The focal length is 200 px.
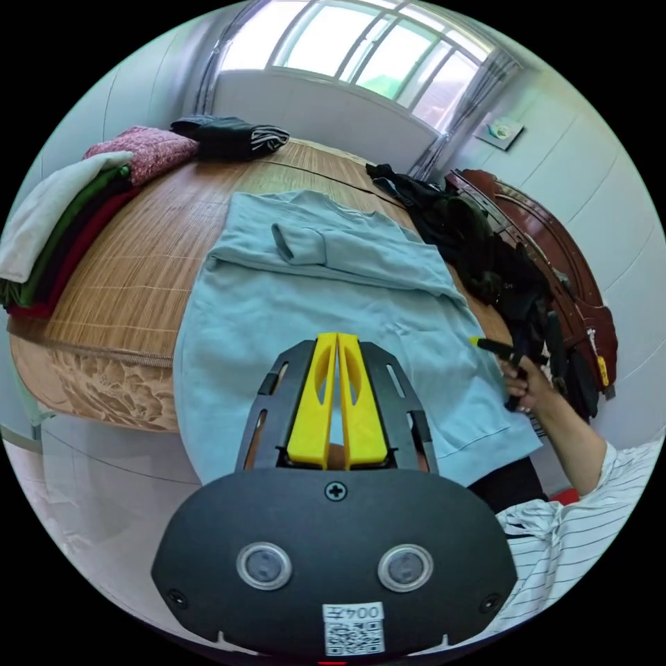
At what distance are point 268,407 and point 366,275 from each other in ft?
1.405

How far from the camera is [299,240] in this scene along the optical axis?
382mm

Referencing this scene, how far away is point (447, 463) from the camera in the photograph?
0.314 meters

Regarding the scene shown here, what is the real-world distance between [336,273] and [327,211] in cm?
32.0

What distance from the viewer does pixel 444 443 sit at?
13.67 inches

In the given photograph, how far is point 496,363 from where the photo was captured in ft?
1.688

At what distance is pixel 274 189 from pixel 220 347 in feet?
2.073

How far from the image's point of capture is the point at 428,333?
47.1 cm

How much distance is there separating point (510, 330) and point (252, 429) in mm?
1181

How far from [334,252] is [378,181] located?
104.8cm

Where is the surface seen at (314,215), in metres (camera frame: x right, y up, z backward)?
(-0.066, 0.384, -0.528)

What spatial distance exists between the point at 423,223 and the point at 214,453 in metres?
1.222

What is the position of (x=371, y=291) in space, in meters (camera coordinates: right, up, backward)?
(0.086, 0.121, -0.464)

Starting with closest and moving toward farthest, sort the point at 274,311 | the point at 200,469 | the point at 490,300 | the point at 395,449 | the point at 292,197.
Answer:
the point at 395,449, the point at 200,469, the point at 274,311, the point at 292,197, the point at 490,300

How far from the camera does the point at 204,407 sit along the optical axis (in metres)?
0.234

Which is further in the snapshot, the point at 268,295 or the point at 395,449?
the point at 268,295

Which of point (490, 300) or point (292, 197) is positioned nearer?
point (292, 197)

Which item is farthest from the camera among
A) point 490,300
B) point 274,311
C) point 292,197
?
point 490,300

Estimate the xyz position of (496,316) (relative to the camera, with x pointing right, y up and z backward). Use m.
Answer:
(0.802, 0.124, -0.782)

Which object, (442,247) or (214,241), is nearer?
(214,241)

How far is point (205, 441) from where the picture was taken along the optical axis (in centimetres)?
21.4

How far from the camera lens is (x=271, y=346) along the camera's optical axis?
31.0cm

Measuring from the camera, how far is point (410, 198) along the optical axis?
37.05 inches
